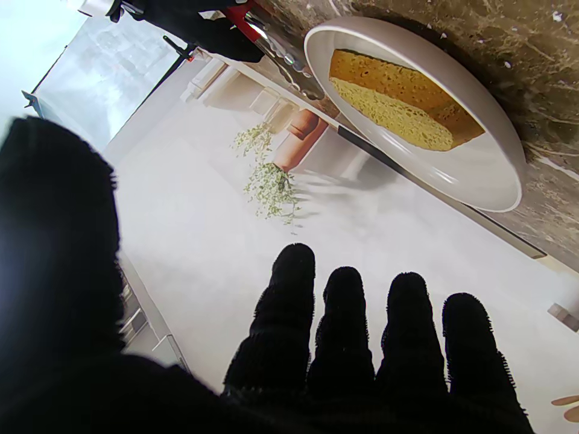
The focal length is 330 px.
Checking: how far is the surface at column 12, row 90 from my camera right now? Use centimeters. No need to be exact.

About 239 cm

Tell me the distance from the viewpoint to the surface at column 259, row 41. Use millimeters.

About 535 mm

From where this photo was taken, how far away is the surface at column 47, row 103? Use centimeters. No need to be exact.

About 232 cm

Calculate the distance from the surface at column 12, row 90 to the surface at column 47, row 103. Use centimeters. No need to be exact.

About 30 cm

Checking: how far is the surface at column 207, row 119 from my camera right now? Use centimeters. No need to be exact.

About 103 cm

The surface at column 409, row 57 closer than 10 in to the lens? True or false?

True

